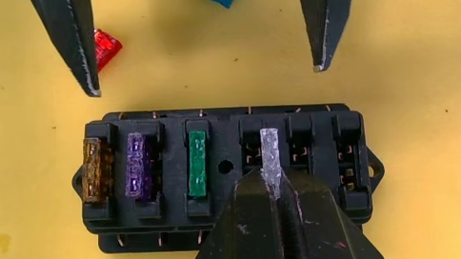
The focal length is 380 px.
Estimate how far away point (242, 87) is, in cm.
15.4
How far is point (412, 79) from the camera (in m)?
0.159
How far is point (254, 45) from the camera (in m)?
0.159
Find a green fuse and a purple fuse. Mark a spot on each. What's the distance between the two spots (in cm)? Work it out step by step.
Green fuse: pixel (197, 183), depth ≈ 11.1 cm
Purple fuse: pixel (138, 188), depth ≈ 10.8 cm
Offset in the image plane ≈ 1.7 cm
Depth offset = 11.1 - 10.8 = 0.3 cm
Total distance = √(offset in the image plane² + depth offset²) = √(1.7² + 0.3²) = 1.7 cm
